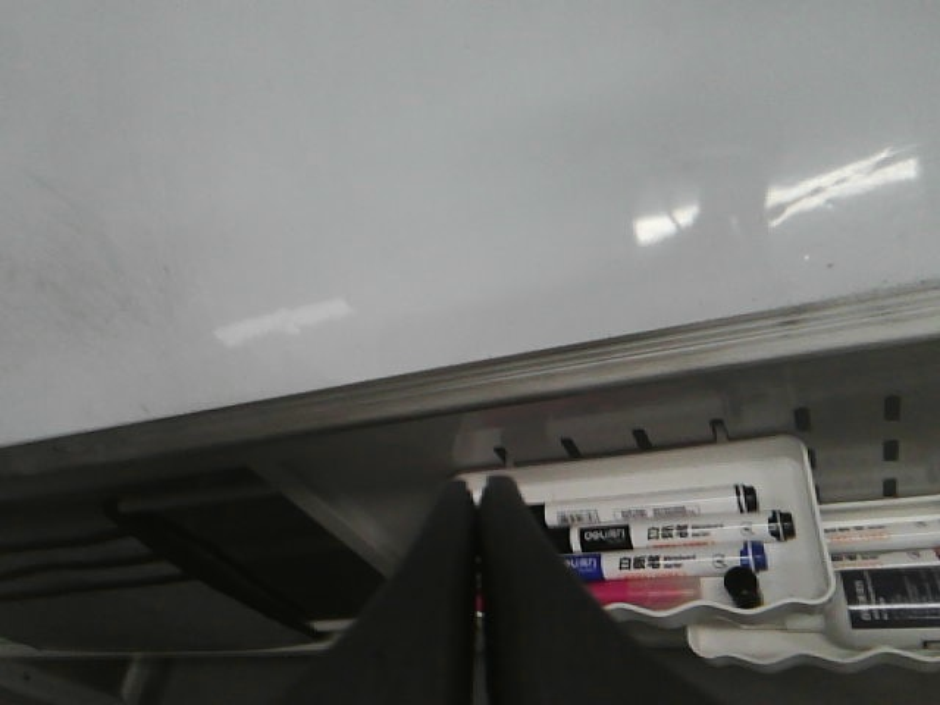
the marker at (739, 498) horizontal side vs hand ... Right
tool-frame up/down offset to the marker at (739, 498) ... Down 14.2cm
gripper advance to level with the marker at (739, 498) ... 22.5cm
